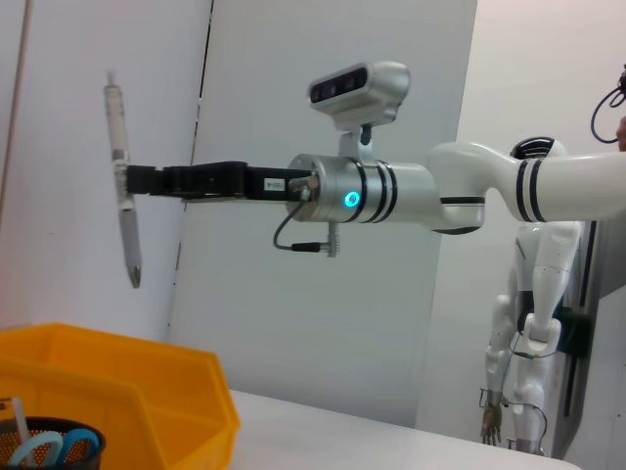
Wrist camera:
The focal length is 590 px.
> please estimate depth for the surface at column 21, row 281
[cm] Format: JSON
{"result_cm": 59.5}
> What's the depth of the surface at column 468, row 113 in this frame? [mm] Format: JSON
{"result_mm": 2549}
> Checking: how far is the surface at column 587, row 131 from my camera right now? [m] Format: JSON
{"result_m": 2.437}
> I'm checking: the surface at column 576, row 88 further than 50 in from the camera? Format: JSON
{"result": true}
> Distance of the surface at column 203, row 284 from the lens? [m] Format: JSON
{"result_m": 0.936}
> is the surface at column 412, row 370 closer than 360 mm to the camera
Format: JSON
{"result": false}
